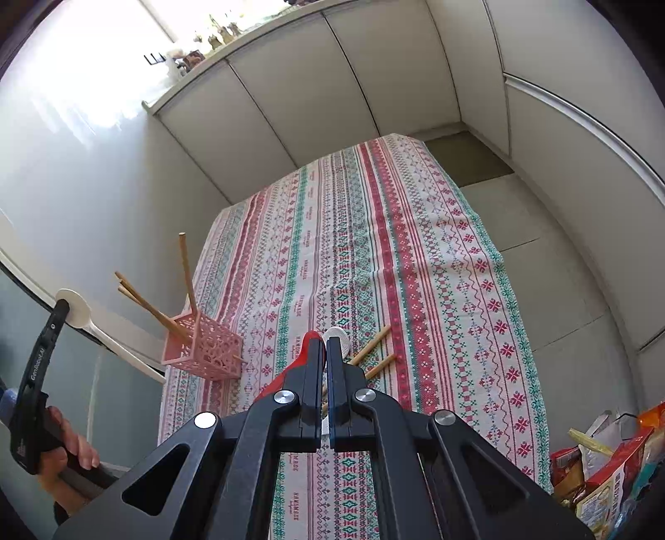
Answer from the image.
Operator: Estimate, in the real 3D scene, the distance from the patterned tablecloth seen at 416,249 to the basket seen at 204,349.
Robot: 325 mm or so.
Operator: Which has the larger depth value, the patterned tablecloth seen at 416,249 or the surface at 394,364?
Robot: It's the patterned tablecloth seen at 416,249.
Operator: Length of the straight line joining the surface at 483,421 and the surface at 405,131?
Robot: Around 1123 mm.
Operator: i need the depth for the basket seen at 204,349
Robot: 303 mm or so.
